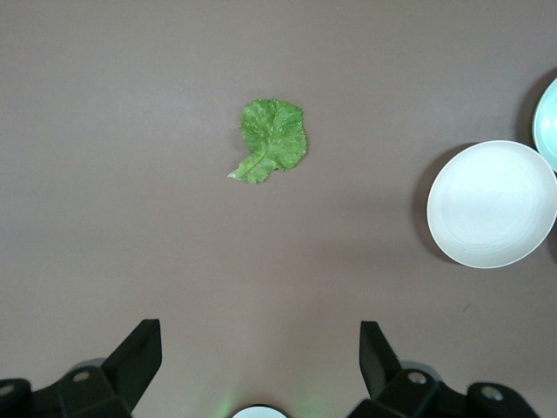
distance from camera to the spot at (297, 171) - 61.4 cm
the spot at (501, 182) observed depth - 59.0 cm
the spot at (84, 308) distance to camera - 67.7 cm
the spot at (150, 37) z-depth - 57.8 cm
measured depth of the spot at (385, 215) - 62.3 cm
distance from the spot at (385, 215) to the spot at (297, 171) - 18.4 cm
